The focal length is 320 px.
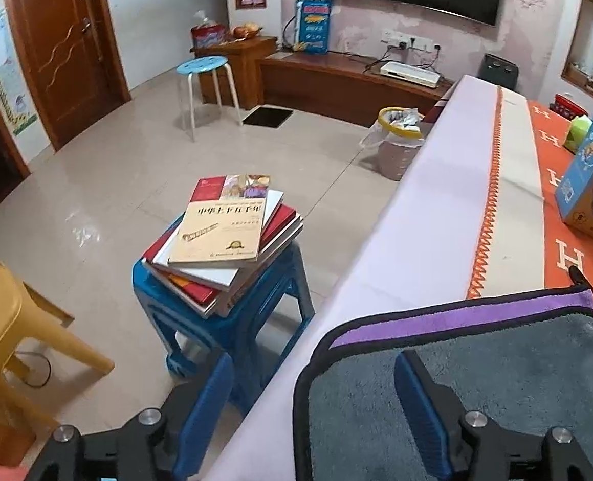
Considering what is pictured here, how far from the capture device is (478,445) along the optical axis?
0.06 m

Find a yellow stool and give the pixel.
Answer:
(4,329)

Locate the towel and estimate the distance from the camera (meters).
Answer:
[506, 390], 0.160 meters

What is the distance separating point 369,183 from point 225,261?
1192 mm

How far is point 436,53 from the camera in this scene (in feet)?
5.30

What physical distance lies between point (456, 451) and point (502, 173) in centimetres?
38.8

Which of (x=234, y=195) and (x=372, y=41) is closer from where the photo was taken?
(x=234, y=195)

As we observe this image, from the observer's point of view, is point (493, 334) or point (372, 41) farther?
point (372, 41)

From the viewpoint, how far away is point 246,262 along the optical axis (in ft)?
1.58

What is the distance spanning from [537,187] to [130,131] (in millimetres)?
2505

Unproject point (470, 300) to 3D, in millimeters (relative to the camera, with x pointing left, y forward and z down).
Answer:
(-135, 215, 44)

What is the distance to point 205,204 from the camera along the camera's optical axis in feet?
1.87

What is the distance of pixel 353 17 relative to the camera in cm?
172.7

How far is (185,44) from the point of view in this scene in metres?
2.89

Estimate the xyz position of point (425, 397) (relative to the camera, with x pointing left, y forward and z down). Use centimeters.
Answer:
(-3.9, 7.9, 4.6)

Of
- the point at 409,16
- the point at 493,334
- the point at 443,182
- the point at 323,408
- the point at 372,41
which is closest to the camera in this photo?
the point at 323,408

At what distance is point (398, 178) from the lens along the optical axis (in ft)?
5.00

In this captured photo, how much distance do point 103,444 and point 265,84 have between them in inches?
91.47

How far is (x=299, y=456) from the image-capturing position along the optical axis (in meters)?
0.14
